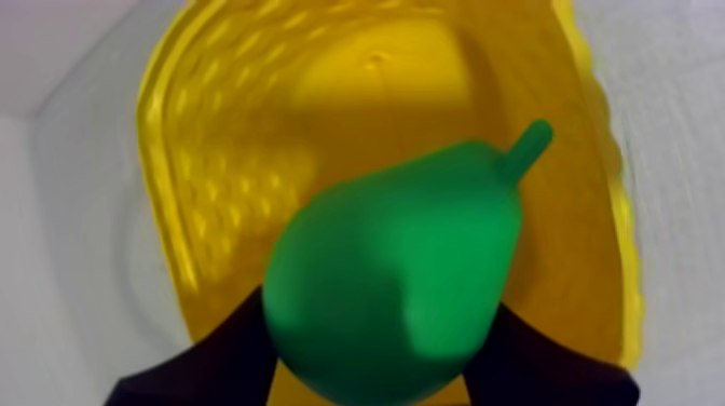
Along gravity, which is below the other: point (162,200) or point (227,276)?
Point (227,276).
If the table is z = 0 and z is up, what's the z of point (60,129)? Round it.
0 cm.
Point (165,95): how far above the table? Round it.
10 cm.
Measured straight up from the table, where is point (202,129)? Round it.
7 cm.
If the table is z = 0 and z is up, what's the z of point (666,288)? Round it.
0 cm.
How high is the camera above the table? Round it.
26 cm.
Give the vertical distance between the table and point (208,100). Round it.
7 cm.
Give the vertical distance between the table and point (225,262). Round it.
8 cm.
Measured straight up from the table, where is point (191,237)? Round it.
9 cm.
